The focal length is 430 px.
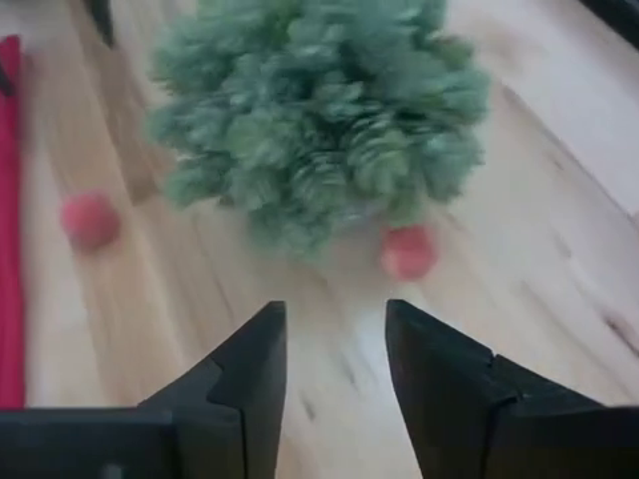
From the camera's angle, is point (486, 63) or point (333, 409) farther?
point (486, 63)

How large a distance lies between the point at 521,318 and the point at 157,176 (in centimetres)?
23.6

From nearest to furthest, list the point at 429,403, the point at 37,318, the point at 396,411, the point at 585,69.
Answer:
the point at 429,403 < the point at 396,411 < the point at 37,318 < the point at 585,69

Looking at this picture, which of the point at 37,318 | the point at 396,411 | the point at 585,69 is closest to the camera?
the point at 396,411

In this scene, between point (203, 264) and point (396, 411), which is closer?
point (396, 411)

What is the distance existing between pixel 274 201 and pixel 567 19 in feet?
0.993

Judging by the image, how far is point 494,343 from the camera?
9.06 inches

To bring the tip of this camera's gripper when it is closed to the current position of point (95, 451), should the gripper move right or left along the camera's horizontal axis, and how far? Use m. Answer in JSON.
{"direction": "left", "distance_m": 0.023}

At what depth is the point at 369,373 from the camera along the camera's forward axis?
0.738ft

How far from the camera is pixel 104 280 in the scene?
25.1cm

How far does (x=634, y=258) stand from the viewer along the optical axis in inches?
9.82

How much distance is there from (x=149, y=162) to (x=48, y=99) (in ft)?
0.360

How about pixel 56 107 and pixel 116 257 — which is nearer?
pixel 116 257

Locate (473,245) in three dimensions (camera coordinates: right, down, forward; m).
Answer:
(0.088, 0.004, 0.255)

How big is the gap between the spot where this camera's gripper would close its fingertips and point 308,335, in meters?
0.129

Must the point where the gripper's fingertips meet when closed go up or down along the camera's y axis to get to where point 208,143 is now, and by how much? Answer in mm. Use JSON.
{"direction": "up", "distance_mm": 55}

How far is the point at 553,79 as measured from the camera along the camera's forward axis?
0.307 m

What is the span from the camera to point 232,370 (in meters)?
0.068

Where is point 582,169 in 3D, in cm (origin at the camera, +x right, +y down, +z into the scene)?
(16.2, -4.3, 27.5)

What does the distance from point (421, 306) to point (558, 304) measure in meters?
0.073

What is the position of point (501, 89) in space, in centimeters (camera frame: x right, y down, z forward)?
(12.5, -10.3, 30.4)

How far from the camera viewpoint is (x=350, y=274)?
0.248m

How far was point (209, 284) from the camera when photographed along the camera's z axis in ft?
0.813

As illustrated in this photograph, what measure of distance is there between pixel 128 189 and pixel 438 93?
0.681ft

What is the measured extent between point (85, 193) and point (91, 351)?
0.094 metres

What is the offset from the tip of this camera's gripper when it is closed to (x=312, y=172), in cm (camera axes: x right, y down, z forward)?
(-0.7, -4.3, 4.6)

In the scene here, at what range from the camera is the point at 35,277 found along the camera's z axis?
252mm
